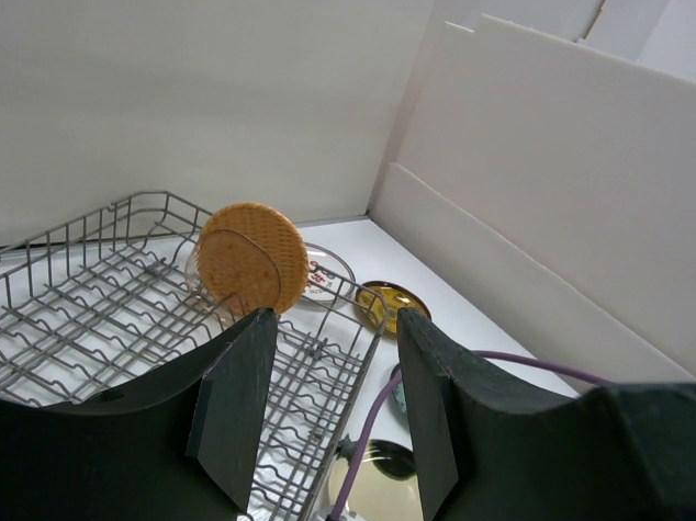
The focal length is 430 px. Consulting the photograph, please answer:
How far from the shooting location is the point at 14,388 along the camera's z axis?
0.446 m

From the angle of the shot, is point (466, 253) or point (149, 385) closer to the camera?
point (149, 385)

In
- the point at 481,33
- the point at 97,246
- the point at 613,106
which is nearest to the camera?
the point at 97,246

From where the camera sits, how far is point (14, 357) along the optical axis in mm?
471

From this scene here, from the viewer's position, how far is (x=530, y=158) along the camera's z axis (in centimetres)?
84.2

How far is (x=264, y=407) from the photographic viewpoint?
13.1 cm

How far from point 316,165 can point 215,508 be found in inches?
35.10

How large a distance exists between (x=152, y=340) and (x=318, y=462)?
0.263 meters

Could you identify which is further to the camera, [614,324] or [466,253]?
[466,253]

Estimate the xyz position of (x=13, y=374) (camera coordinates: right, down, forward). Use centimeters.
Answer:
(-36.0, 12.3, 45.9)

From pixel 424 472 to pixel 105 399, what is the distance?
71 mm

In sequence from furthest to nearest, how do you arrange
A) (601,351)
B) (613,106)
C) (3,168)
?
(601,351) → (613,106) → (3,168)

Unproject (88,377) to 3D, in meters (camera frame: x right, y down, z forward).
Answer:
(-0.295, 0.133, 0.484)

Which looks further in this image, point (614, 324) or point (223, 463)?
point (614, 324)

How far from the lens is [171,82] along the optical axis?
25.33 inches

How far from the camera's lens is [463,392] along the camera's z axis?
0.240ft

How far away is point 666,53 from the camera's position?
61.99 inches

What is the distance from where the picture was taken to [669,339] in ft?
2.361

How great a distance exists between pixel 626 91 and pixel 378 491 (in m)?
0.732

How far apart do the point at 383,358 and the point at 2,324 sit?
50.7cm

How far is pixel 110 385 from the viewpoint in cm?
48.5

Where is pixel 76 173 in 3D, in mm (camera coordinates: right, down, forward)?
(-397, -127, 626)

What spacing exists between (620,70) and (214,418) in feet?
2.833
